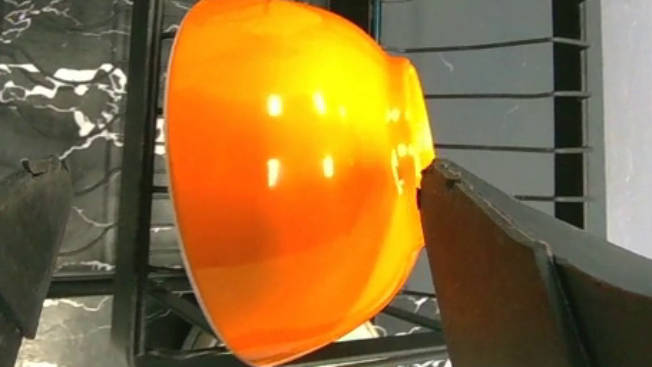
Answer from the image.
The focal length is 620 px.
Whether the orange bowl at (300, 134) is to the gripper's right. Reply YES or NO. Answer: YES
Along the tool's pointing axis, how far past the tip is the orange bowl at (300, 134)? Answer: 0.4 in
